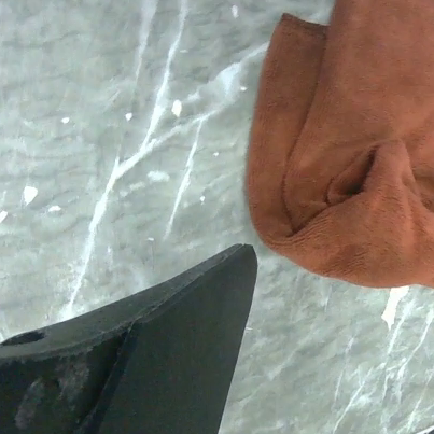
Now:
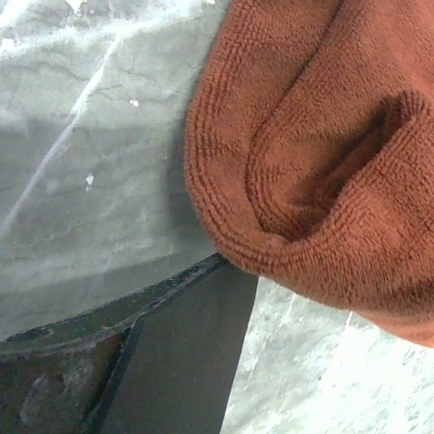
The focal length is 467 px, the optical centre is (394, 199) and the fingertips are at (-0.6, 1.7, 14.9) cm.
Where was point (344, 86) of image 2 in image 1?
[332, 117]
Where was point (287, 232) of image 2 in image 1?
[302, 217]
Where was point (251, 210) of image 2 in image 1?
[283, 205]
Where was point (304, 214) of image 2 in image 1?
[316, 206]
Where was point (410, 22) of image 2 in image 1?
[376, 51]
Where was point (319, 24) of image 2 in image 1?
[313, 75]
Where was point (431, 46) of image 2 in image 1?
[399, 60]
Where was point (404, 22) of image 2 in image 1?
[371, 54]
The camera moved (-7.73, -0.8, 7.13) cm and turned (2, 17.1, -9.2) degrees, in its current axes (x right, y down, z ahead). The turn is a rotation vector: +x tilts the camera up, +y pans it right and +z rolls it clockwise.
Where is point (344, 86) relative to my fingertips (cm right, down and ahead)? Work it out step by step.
Match in image 1: (332, 117)
Lens distortion: small
Without the rotation = (332, 117) rotated by (-2, -17.1, 9.2) degrees = (196, 106)
Shift in x = 196 - 344 = -148 px
Pixels from centre = 196 - 394 = -198 px
Depth = (focal length * move right - pixels from centre * move ahead) / shift = (467 * (-7.73) - (-198) * 7.13) / (-148) = (-3609.91 - (-1411.74)) / (-148) = -2198.17 / (-148) = 14.9 cm
Right of the camera = (x - centre x) * depth / focal length = (344 - 394) * 14.9 / 467 = -1.6 cm
Down from the camera = (y - centre y) * depth / focal length = (86 - 199) * 14.9 / 467 = -3.6 cm
From the fingertips = (right, down, depth) - fingertips = (-1.6, -3.6, 14.9) - (-0.6, 1.7, 14.9) = (-1.0, -5.3, 0.0) cm
Between the fingers? no
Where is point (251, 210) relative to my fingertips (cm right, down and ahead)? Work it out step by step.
Match in image 1: (283, 205)
Lens distortion: small
Without the rotation = (283, 205) rotated by (-2, -17.1, 9.2) degrees = (119, 191)
Shift in x = 119 - 251 = -132 px
Pixels from centre = 119 - 394 = -275 px
Depth = (focal length * move right - pixels from centre * move ahead) / shift = (467 * (-7.73) - (-275) * 7.13) / (-132) = (-3609.91 - (-1960.75)) / (-132) = -1649.16 / (-132) = 12.5 cm
Right of the camera = (x - centre x) * depth / focal length = (251 - 394) * 12.5 / 467 = -3.8 cm
Down from the camera = (y - centre y) * depth / focal length = (210 - 199) * 12.5 / 467 = 0.3 cm
From the fingertips = (right, down, depth) - fingertips = (-3.8, 0.3, 12.5) - (-0.6, 1.7, 14.9) = (-3.2, -1.4, -2.4) cm
Between the fingers? no
